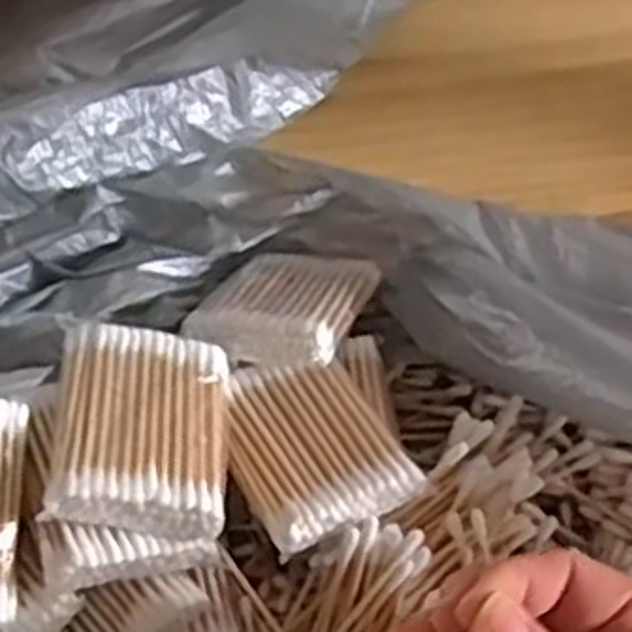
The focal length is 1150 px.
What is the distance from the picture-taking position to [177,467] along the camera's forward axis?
0.370 m

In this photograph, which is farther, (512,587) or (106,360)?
(106,360)

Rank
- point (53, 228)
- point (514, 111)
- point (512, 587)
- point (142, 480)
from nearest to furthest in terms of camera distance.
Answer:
point (512, 587) → point (142, 480) → point (53, 228) → point (514, 111)

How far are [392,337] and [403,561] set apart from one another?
0.107 meters

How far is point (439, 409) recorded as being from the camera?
472 millimetres

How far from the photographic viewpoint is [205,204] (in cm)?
46.7

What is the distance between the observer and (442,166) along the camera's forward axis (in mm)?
562

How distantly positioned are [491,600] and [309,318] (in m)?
0.140

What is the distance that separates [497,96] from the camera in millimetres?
594

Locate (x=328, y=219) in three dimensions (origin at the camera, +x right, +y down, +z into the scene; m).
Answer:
(0.005, -0.039, 0.472)

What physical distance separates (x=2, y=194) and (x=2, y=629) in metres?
0.177

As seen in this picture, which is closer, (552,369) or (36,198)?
(552,369)

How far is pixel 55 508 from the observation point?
0.355 m

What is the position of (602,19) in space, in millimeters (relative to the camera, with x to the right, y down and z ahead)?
(155, -159, 636)

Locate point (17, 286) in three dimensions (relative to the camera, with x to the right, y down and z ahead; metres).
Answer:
(-0.117, -0.011, 0.458)

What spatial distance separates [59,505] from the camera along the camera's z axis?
1.164ft

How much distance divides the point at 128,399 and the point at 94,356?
0.067 feet

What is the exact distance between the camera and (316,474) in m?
0.390

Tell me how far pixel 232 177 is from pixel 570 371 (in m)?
0.162

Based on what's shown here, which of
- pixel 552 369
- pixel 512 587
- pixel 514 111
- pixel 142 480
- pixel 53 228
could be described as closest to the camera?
pixel 512 587

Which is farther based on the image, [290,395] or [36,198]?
[36,198]

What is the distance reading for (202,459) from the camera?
375mm

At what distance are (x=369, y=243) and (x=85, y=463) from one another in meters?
0.165
